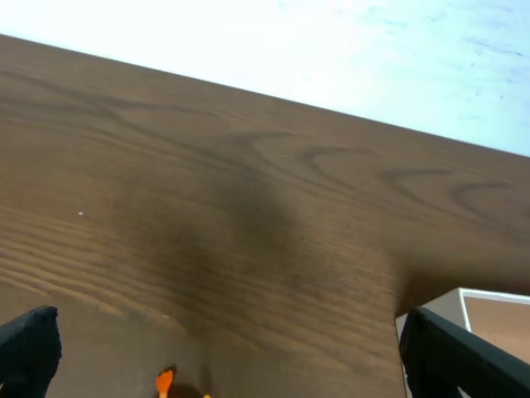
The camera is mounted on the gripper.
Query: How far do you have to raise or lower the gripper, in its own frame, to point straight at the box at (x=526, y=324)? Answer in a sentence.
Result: The up/down offset of the box at (x=526, y=324) from the tool axis, in the tool frame, is 18.0 cm down.
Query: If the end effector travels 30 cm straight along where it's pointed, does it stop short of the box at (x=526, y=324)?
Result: no
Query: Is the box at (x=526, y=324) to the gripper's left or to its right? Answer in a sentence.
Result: To grasp the box at (x=526, y=324), the jaws have to slide right.
